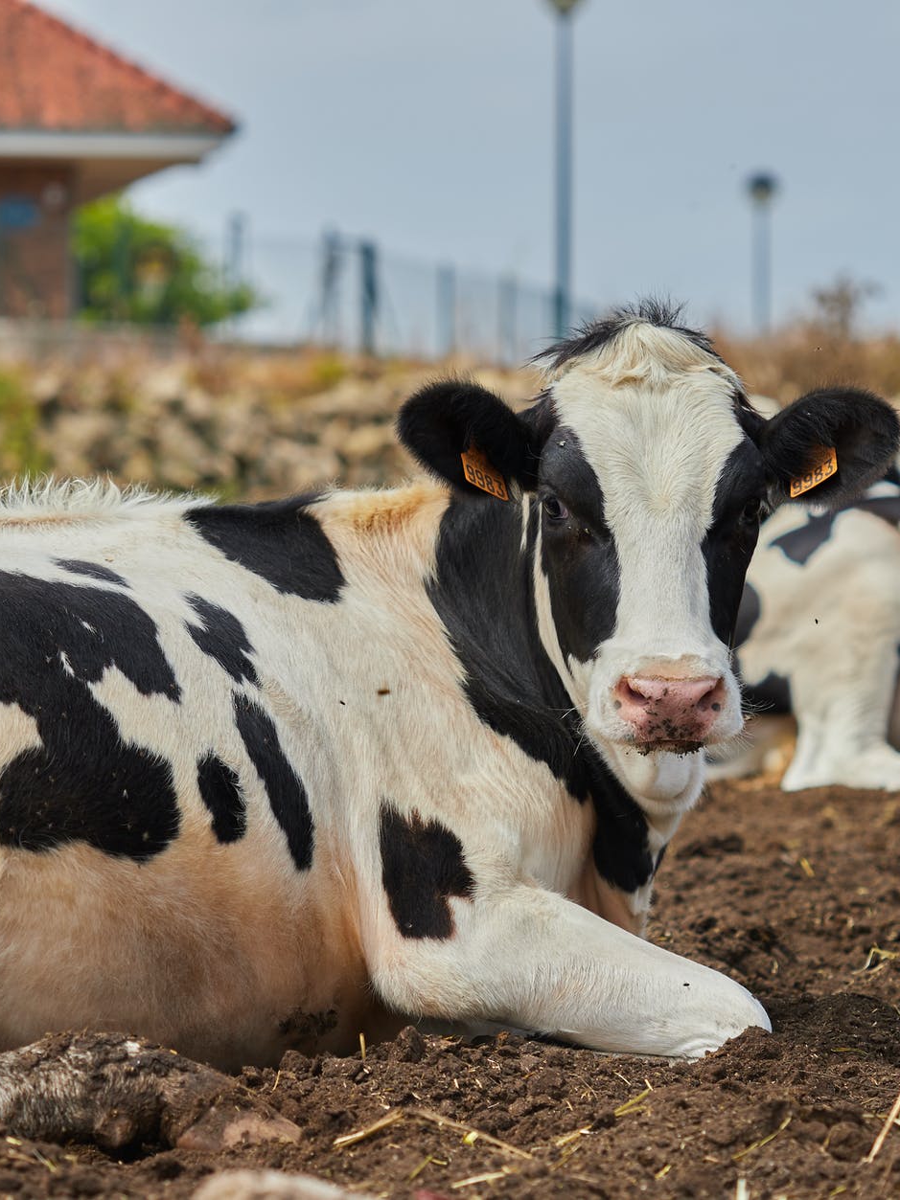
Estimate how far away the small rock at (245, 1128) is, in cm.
360.2
